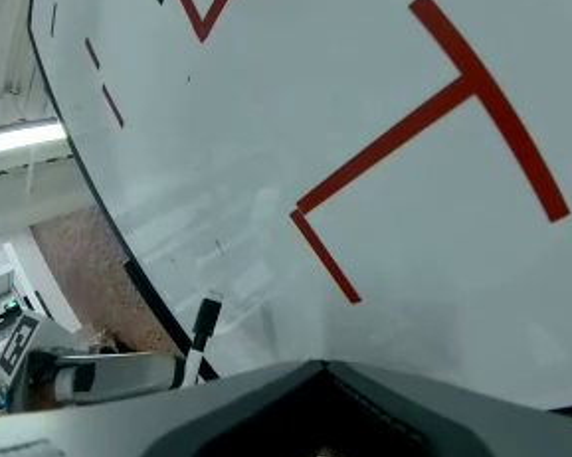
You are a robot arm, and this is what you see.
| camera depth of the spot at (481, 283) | 14.5 cm |
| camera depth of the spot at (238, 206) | 24.7 cm |
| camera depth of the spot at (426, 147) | 13.5 cm |
